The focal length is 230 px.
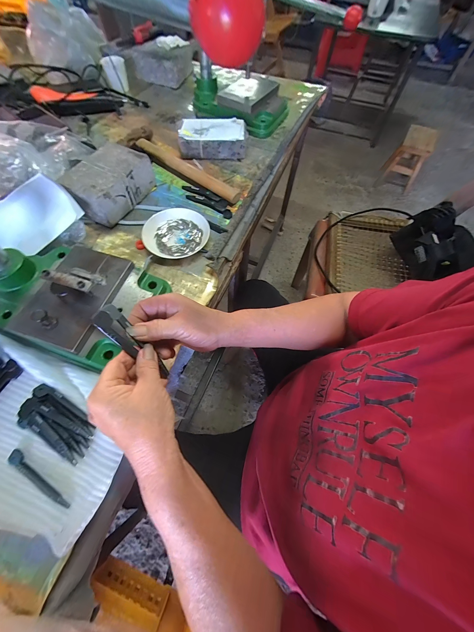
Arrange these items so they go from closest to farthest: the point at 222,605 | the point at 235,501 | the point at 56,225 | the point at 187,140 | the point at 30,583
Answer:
the point at 222,605, the point at 30,583, the point at 235,501, the point at 56,225, the point at 187,140

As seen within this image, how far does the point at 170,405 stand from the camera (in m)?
0.211

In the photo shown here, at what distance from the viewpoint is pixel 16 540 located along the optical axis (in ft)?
0.806

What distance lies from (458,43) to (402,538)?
2.475 meters

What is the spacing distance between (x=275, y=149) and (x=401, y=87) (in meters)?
1.467

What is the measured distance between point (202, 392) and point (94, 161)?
62.0 centimetres

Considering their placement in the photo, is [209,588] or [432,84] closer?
[209,588]

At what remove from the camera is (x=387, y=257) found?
24.82 inches

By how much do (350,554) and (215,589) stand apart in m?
0.105

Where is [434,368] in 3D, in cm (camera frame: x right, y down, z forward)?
(15.1, 4.0, 17.7)

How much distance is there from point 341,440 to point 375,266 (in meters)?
0.553

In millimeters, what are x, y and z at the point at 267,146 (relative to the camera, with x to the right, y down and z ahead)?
(74, -407, 558)

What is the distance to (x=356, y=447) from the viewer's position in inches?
8.09

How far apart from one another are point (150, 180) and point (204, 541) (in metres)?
0.559

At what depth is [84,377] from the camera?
1.018ft

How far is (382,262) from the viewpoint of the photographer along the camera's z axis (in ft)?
2.066

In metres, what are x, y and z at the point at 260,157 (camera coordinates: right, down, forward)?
(0.055, -0.376, 0.549)

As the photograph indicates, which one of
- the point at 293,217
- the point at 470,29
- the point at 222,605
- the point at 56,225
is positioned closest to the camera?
the point at 222,605

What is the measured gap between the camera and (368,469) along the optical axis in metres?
0.187

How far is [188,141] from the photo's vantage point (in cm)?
50.8

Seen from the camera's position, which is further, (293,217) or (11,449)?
(293,217)

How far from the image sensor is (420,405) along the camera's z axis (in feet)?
0.576

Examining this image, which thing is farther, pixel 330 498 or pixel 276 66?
pixel 276 66
